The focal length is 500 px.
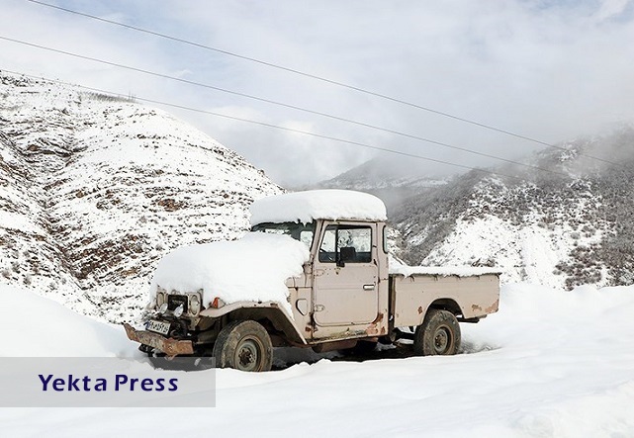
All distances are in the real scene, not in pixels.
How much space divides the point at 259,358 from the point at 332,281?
1511 millimetres

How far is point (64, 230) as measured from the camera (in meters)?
19.8

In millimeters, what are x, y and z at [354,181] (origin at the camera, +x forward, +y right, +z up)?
(64875, 4838, 4838)

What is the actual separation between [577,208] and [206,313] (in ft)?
109

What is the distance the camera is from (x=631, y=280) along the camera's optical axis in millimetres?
24812

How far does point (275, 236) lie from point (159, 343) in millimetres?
2193

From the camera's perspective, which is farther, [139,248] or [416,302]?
[139,248]

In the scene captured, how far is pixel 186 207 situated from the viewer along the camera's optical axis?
22.4m

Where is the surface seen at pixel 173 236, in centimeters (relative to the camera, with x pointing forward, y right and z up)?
(2014, -573, -71)

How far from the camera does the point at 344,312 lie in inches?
284

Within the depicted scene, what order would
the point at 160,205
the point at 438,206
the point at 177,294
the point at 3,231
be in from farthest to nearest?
the point at 438,206 → the point at 160,205 → the point at 3,231 → the point at 177,294

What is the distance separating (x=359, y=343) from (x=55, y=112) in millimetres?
29883

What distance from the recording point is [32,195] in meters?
22.0

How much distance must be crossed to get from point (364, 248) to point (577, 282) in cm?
2213

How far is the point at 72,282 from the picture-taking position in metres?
16.7

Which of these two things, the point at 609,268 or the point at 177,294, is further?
the point at 609,268

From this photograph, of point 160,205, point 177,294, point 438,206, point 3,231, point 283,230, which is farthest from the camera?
point 438,206

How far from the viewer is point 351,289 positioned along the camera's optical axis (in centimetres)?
730

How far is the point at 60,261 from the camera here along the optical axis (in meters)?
17.7

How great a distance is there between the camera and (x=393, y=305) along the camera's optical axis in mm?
7859

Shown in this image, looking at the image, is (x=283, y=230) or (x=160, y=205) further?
(x=160, y=205)

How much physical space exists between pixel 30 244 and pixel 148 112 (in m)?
18.1

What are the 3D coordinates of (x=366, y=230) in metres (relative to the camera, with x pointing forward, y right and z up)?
(7.61, 0.75, -0.18)
